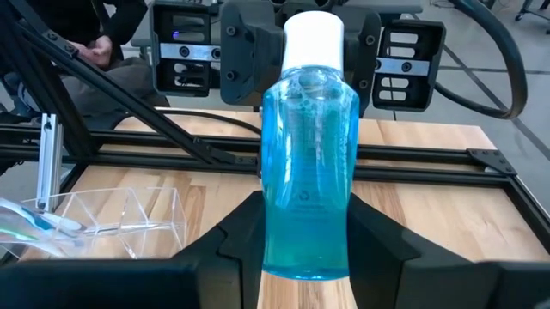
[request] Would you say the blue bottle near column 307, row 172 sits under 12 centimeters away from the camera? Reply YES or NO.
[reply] YES
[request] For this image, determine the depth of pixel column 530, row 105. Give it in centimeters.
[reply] around 233.7 centimeters
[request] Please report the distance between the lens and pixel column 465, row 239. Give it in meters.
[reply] around 0.405 meters
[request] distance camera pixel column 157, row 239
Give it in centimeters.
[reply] around 38.7 centimeters
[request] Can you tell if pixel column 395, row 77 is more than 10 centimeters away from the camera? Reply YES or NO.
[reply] YES
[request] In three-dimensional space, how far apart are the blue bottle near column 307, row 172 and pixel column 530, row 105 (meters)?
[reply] around 3.139 meters
